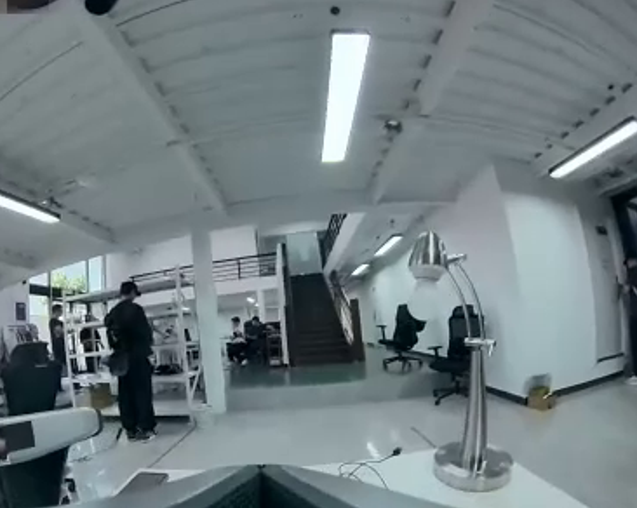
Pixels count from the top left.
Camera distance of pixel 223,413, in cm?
285.2 centimetres from the camera.
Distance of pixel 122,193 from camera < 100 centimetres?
No
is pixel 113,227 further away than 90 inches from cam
Yes
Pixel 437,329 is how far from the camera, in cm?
Pixel 437,329 sits about 446.0 centimetres away.
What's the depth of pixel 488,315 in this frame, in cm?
Maybe 329.1 centimetres.
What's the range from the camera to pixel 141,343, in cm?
Estimated at 221.6 centimetres.
